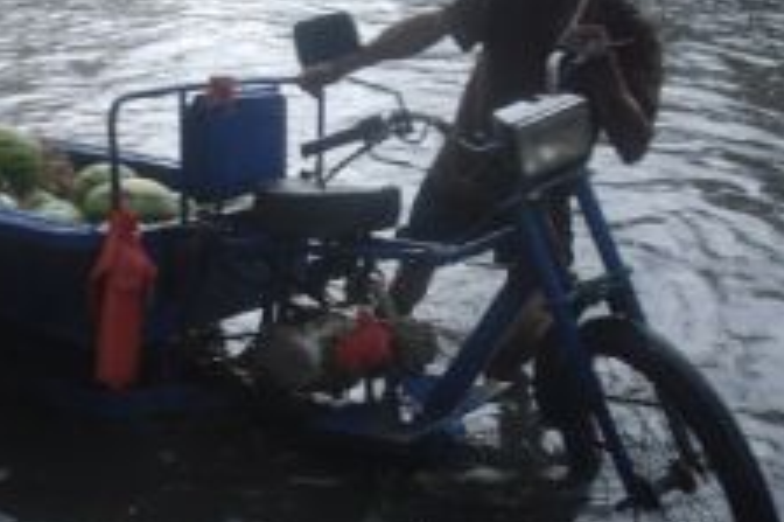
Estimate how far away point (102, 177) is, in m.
5.223
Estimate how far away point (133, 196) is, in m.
4.816
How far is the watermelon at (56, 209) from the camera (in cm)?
494.9
